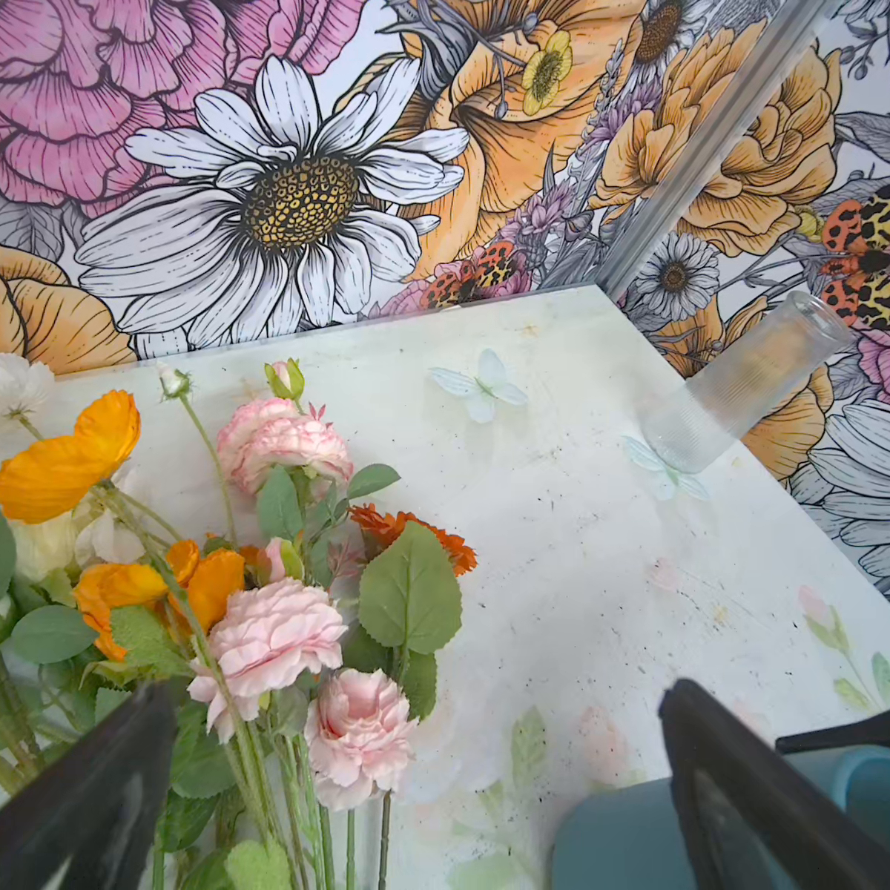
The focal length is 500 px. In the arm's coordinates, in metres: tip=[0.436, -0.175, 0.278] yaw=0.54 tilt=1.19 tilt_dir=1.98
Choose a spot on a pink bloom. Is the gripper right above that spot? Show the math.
Pink bloom: pixel (357, 727)
Where the gripper would land: (281, 826)
Offset right in the picture: about 0.031 m
Offset up in the picture: about 0.038 m
Picture right, in the arm's axes = (cos(yaw), sin(yaw)) = (cos(0.54), sin(0.54)) = (0.858, 0.514)
Picture up, in the arm's axes = (-sin(yaw), cos(yaw)) = (-0.514, 0.858)
Move = offset right * picture right + offset up * picture up = 0.031 * (0.858, 0.514) + 0.038 * (-0.514, 0.858) = (0.007, 0.049) m
Target = tip + move = (0.436, -0.175) + (0.007, 0.049) = (0.443, -0.126) m
Length of the move = sqrt(0.007^2 + 0.049^2) = 0.049 m
Lined up (within 0.02 m)? 0.049 >= 0.02, so no
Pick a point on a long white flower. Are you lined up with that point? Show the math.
Long white flower: pixel (253, 248)
Where the gripper would land: (281, 826)
Offset right in the picture: about -0.092 m
Offset up in the picture: about 0.372 m
Picture right, in the arm's axes = (cos(yaw), sin(yaw)) = (cos(0.54), sin(0.54)) = (0.858, 0.514)
Picture up, in the arm's axes = (-sin(yaw), cos(yaw)) = (-0.514, 0.858)
Move = offset right * picture right + offset up * picture up = -0.092 * (0.858, 0.514) + 0.372 * (-0.514, 0.858) = (-0.270, 0.272) m
Target = tip + move = (0.436, -0.175) + (-0.270, 0.272) = (0.166, 0.097) m
Length of the move = sqrt((-0.270)^2 + 0.272^2) = 0.383 m
Lined up (within 0.02 m)? 0.383 >= 0.02, so no
